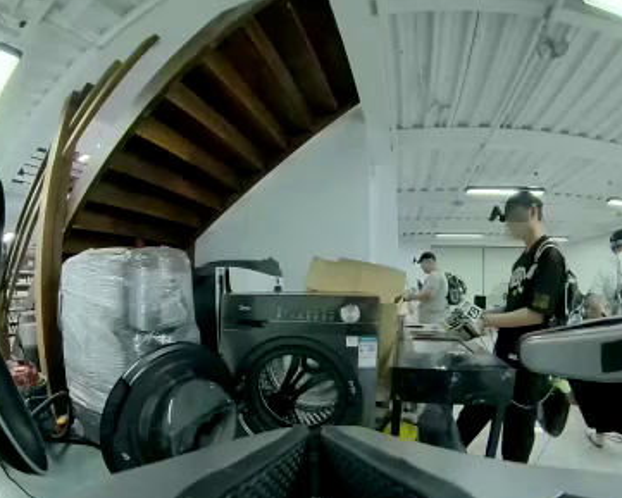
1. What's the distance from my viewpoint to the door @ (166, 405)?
53.6 centimeters.
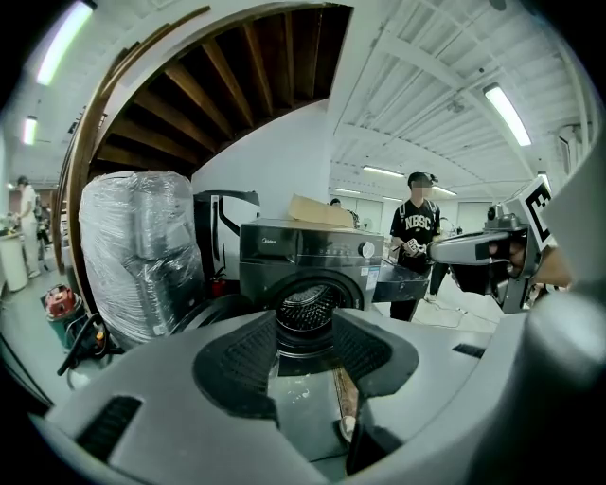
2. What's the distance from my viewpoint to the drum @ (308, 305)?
91.7 centimeters.
